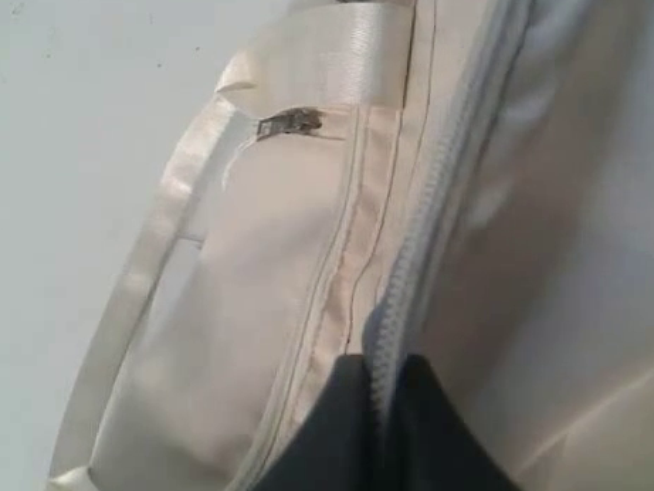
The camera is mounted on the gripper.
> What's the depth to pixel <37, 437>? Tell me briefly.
The z-distance from the camera to pixel <37, 437> is 0.400 meters.
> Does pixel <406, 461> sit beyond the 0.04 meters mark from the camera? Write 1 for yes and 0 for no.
1
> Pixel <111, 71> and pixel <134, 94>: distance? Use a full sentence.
A straight line from pixel <111, 71> to pixel <134, 94> would be 0.024 meters long.
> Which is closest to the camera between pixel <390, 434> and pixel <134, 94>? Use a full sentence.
In the depth comparison of pixel <390, 434> and pixel <134, 94>, the closer one is pixel <390, 434>.
